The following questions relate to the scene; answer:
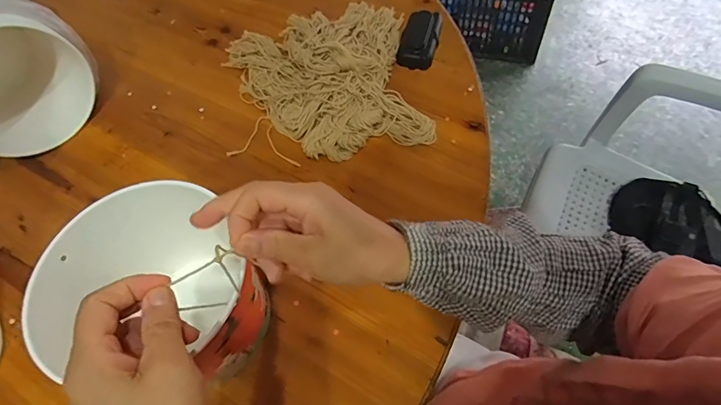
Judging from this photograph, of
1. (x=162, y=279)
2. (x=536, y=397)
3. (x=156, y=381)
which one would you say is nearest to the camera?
(x=156, y=381)

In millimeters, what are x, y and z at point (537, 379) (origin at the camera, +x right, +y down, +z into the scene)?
(174, 174, 417)

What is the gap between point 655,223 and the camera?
2.710ft

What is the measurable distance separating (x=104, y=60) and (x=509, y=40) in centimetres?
136.7

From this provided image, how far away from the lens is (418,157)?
51.9cm

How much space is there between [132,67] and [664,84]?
90.0 cm

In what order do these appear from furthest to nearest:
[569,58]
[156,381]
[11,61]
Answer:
[569,58] → [11,61] → [156,381]

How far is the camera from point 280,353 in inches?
16.36

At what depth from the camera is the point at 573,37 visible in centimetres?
166.6

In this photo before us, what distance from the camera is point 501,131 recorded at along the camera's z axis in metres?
1.468

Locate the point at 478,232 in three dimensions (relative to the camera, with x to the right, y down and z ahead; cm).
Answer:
(9.1, 2.3, 32.6)

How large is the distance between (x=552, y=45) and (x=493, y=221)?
846 millimetres

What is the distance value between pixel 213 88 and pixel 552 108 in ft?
4.210

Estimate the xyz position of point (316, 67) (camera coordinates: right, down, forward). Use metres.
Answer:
(-0.053, -0.166, 0.523)

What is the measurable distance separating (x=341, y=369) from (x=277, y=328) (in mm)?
77

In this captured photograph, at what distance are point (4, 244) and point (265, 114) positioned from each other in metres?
0.340

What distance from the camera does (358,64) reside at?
535mm

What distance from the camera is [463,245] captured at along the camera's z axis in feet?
1.026

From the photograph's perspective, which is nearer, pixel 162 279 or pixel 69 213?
pixel 162 279

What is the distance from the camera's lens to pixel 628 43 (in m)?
1.641

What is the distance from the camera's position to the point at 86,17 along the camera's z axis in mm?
714

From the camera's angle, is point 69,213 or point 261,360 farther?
point 69,213

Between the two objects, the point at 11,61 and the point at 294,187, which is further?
the point at 11,61
